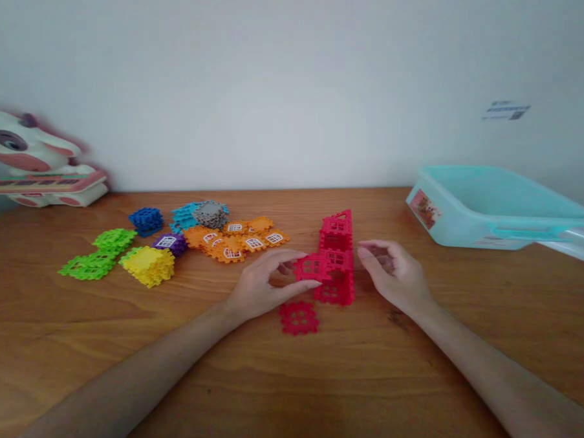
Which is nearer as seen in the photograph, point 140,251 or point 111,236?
point 140,251

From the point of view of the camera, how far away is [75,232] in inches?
17.89

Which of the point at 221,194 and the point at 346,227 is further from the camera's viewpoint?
the point at 221,194

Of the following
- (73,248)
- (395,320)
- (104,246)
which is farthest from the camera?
(73,248)

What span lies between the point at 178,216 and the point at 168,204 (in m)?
0.11

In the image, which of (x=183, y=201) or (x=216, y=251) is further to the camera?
(x=183, y=201)

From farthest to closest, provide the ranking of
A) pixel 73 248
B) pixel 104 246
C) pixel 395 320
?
pixel 73 248 > pixel 104 246 > pixel 395 320

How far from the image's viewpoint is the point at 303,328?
0.954ft

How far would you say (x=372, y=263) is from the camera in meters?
0.30

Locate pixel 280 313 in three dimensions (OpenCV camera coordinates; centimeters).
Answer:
(-1.9, 18.8, 30.7)

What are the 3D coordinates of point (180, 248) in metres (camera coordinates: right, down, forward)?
(-0.222, 0.077, 0.375)

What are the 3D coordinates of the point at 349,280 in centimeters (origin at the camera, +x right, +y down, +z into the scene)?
(8.4, 12.0, 31.4)

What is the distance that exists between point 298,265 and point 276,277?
0.06 m

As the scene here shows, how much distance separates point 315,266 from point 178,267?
264mm

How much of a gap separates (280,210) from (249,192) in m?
0.15

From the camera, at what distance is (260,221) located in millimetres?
477

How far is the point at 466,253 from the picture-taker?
0.43 meters

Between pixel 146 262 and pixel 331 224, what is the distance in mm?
342

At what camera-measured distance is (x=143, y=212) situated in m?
0.43

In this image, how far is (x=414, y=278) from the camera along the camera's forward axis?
0.29 m

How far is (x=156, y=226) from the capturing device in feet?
1.47

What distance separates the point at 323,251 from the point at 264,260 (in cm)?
11.9

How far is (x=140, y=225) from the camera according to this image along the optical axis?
425 mm
